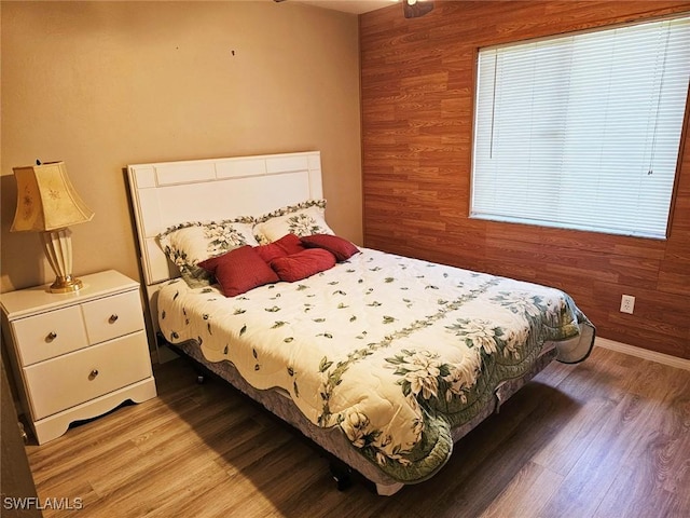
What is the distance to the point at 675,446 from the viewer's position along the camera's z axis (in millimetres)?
2121

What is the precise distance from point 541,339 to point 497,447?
0.59 metres

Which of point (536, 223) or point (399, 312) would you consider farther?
point (536, 223)

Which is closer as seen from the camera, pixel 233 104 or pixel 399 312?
pixel 399 312

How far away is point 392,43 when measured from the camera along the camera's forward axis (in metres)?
3.78

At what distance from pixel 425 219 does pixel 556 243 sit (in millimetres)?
1113

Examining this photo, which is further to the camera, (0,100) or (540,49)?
(540,49)

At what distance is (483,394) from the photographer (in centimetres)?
196

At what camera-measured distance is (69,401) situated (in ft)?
7.79

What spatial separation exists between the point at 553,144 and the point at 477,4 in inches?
45.1

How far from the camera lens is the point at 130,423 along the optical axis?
8.09 feet

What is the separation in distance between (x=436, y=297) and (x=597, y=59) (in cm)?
186

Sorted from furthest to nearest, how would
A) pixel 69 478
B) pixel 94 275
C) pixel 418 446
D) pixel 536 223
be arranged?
pixel 536 223 → pixel 94 275 → pixel 69 478 → pixel 418 446

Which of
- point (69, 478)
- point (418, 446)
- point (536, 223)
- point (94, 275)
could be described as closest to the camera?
point (418, 446)

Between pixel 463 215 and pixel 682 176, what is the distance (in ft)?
4.76

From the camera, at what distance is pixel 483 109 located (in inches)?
134

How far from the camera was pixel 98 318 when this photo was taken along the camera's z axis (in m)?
2.42

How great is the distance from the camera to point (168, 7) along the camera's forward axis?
280cm

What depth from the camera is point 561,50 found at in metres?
2.94

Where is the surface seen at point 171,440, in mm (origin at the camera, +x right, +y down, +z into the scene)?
(-900, 945, 2307)

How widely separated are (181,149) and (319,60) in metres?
1.47

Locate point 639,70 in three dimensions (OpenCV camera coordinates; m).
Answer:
(1.76, -1.13, 2.65)

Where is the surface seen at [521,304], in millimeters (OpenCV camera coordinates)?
(921, 240, 2318)
